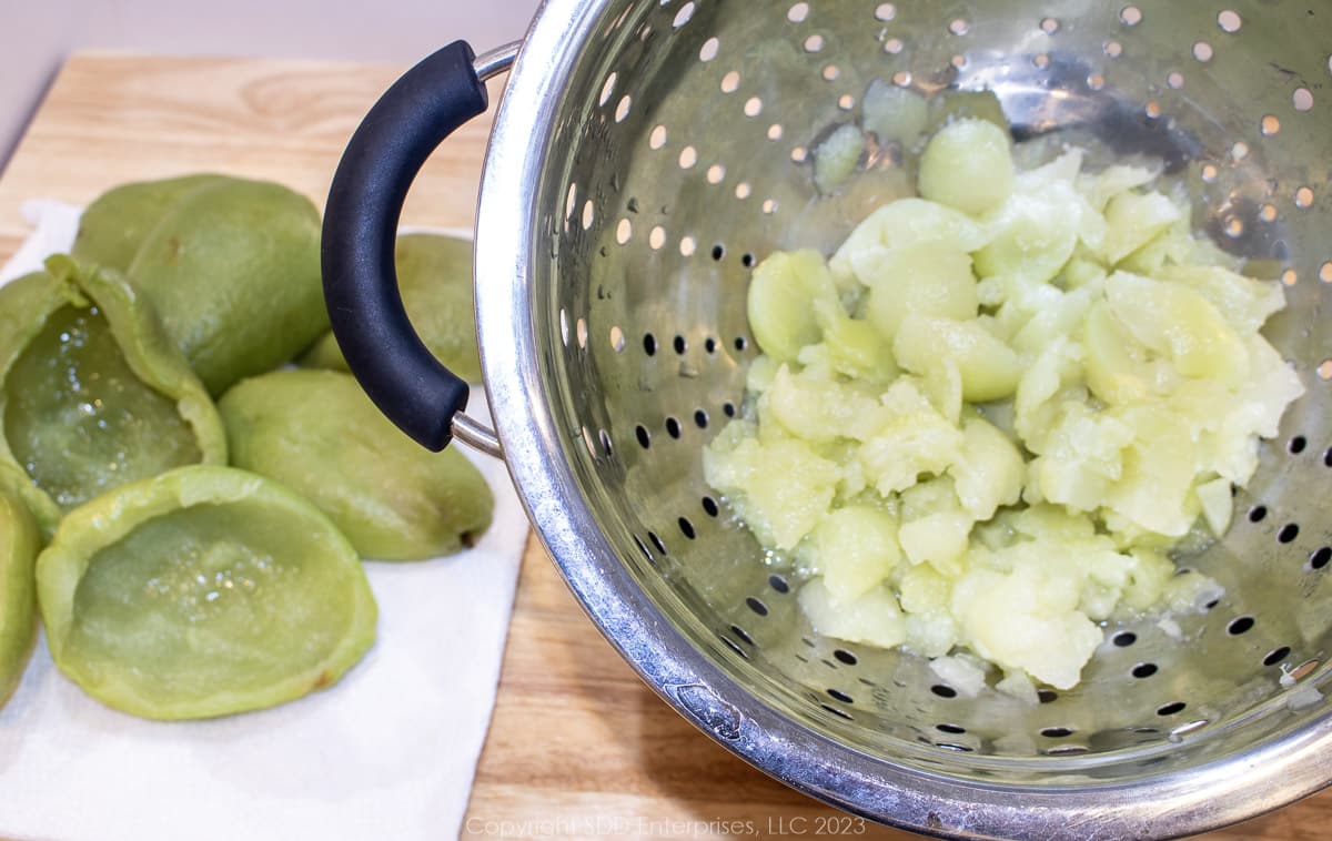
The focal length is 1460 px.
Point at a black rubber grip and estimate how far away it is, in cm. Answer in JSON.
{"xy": [374, 241], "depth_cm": 35.9}
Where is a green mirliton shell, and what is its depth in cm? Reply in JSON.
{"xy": [202, 596], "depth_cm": 44.4}
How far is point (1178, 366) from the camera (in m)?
0.43
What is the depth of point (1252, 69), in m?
0.45
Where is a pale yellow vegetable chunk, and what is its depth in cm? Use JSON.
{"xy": [904, 234], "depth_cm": 45.8}
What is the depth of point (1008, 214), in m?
0.46
